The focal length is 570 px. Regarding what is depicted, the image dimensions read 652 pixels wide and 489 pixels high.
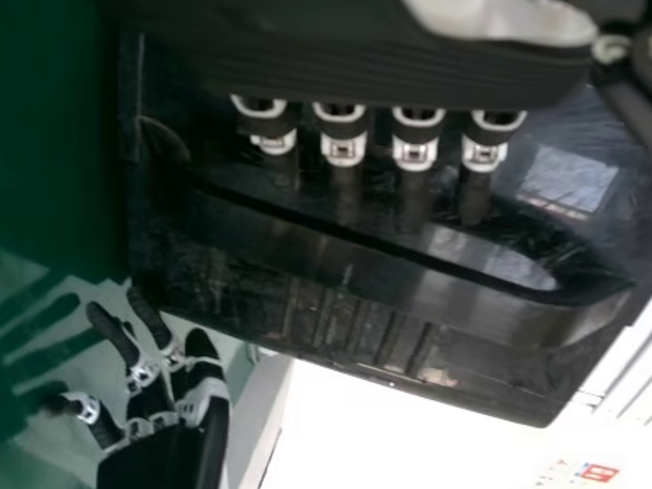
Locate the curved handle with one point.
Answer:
[398, 272]

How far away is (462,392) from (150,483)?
157mm

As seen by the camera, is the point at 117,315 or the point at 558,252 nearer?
the point at 558,252

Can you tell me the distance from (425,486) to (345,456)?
0.13 metres

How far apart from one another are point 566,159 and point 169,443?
0.689 feet

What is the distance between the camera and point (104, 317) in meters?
0.28

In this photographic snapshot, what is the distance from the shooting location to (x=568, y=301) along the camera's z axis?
0.21m

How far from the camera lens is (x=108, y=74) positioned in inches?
9.21

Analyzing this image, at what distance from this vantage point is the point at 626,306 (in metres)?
0.22

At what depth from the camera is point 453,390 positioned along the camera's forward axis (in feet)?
0.91

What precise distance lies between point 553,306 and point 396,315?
0.07m

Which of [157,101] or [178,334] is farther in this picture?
[178,334]

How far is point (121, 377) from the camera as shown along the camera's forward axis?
0.34 metres

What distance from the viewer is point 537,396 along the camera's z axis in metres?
0.26

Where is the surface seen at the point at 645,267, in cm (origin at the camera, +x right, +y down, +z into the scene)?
(12.9, 1.0, 20.7)

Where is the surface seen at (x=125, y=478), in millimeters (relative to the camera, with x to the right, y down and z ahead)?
(-98, 112, 254)

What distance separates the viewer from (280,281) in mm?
261

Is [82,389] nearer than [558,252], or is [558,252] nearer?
[558,252]
